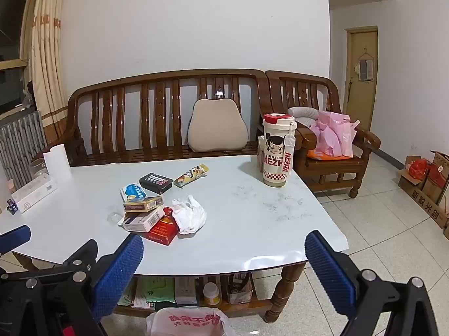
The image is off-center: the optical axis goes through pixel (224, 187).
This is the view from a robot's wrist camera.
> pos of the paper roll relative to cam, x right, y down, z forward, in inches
-24.1, -2.2, 21.2
